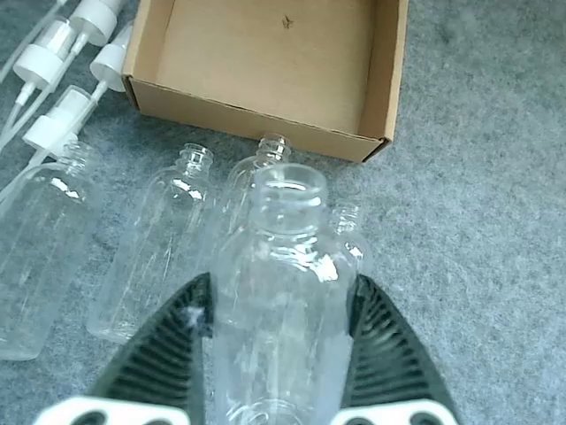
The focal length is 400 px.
Which is more close to camera, the spot at <437, 161> or the spot at <222, 107>?
the spot at <222, 107>
Find the depth of the spot at <69, 172>. A rough figure will do. Don't use digits.
two hundred thirty-five millimetres
distance from the spot at <23, 65> to the spot at <210, 175>? A rough figure will do. Don't use digits.
one hundred twenty millimetres
Who is nearer to the camera, the spot at <452, 150> or the spot at <210, 175>?
the spot at <210, 175>
If you measured straight from the spot at <437, 161> to the spot at <69, 172> with a ruler, what would you get? A rough figure will do. Don't use digits.
two hundred forty millimetres
How far would I have to move to get from the spot at <222, 107> to the spot at <202, 199> in a straight line? A rough figure will do. Don't use digits.
fifty-eight millimetres
Does the gap between the lens and the spot at <23, 65> exceed 400 millimetres? Return a boolean.
false
Does the gap between the lens and the spot at <202, 199> exceed 110 millimetres? Return a boolean.
true
